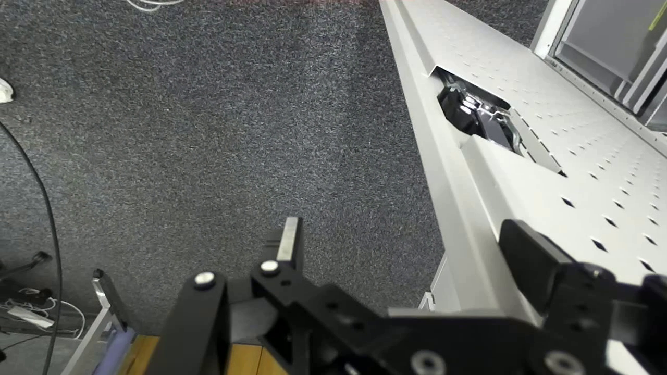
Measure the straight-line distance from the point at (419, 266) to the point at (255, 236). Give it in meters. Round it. 0.91 m
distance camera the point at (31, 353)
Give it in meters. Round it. 2.43 m
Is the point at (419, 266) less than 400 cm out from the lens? yes
